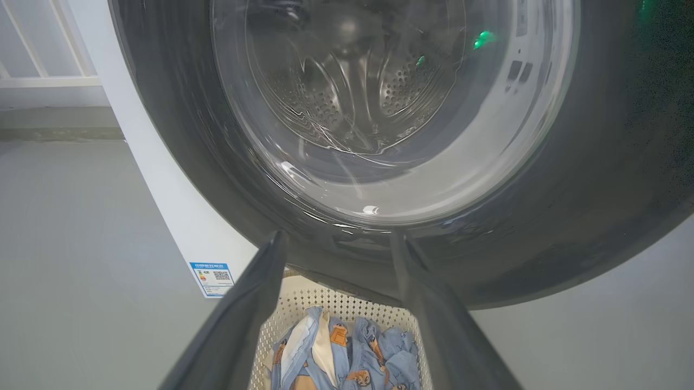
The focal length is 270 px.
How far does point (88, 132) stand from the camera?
1.02 metres

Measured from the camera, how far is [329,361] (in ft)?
1.34

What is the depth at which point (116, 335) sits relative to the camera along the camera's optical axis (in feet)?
1.56

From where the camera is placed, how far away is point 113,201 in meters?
0.79

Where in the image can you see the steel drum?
(347, 86)

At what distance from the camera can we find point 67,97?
1076mm

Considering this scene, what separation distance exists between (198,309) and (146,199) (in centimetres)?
46.3

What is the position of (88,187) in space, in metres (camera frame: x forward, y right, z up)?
(0.832, -0.829, 0.004)

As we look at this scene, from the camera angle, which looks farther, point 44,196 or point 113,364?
point 44,196

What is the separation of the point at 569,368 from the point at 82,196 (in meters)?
1.30

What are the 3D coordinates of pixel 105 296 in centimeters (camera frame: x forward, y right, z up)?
(53.9, -50.1, -22.6)

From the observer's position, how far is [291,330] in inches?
17.73

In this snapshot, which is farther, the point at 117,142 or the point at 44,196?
the point at 117,142

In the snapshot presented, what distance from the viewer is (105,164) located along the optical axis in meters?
0.94

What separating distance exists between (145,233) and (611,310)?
44.30 inches

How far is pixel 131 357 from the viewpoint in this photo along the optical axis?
17.63 inches

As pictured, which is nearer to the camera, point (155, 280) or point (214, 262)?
point (214, 262)

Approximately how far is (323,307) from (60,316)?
525 mm
